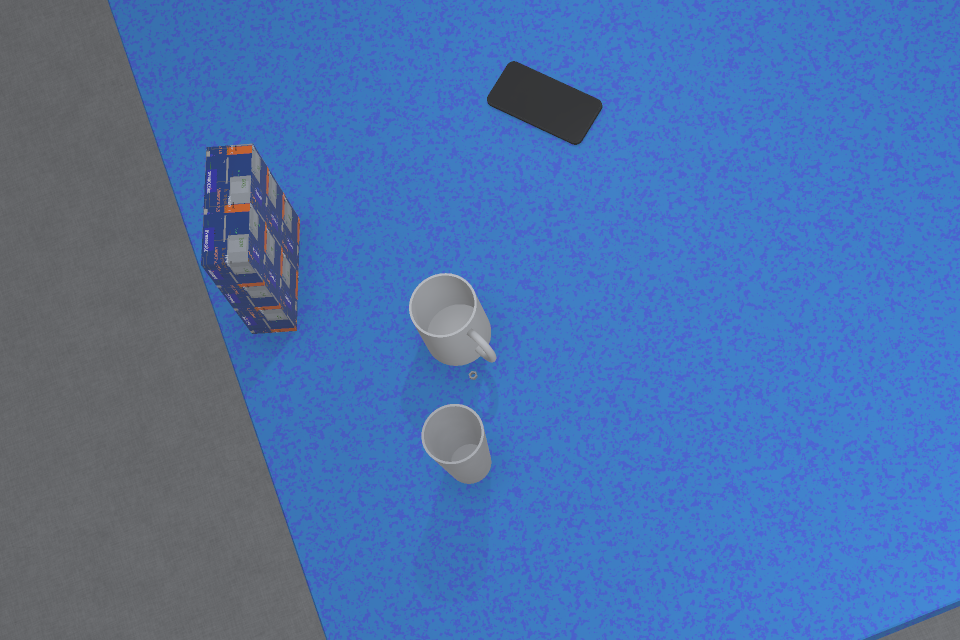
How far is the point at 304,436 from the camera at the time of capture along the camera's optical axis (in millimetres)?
3118

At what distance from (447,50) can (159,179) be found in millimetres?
1181

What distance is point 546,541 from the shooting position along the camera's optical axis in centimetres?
301.0

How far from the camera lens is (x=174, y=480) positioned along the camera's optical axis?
412.4cm

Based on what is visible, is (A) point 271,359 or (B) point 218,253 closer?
(B) point 218,253

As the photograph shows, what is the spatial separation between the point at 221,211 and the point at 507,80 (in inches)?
18.29

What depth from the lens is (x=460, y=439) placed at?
3055 millimetres

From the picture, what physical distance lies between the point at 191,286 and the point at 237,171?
1265 mm

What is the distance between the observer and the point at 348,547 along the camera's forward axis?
3.05 m

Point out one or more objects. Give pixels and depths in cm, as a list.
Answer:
- box (250, 239): 297.6 cm
- mug (451, 320): 313.5 cm

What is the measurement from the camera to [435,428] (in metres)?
3.00

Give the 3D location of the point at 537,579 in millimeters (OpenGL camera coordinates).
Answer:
(69, -313, -2994)

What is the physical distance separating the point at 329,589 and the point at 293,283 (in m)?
0.40

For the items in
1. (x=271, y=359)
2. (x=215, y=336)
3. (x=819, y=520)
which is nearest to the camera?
(x=819, y=520)

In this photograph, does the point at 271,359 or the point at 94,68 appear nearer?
the point at 271,359

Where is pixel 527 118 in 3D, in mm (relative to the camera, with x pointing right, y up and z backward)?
(62, 261, -3214)

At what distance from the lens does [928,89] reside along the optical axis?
3.13 metres

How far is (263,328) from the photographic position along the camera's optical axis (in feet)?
10.38
